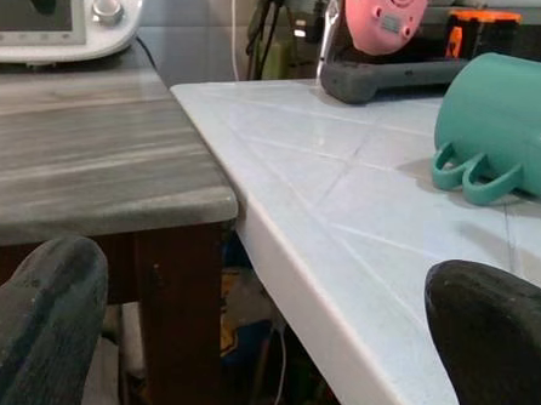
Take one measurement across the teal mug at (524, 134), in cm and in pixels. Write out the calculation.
Actual size ≈ 8.4 cm
Endpoints: (524, 60), (524, 190)
Size in pixels = 190 − 60 = 130 px
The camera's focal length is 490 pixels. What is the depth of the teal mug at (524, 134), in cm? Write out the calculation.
Distance = focal length × actual size / size in pixels = 490 × 8.4 / 130 = 31.7 cm
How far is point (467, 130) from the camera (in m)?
0.322
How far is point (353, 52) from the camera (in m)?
0.613
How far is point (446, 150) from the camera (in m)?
0.340
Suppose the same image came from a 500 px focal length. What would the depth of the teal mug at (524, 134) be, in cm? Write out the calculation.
Distance = focal length × actual size / size in pixels = 500 × 8.4 / 130 = 32.3 cm
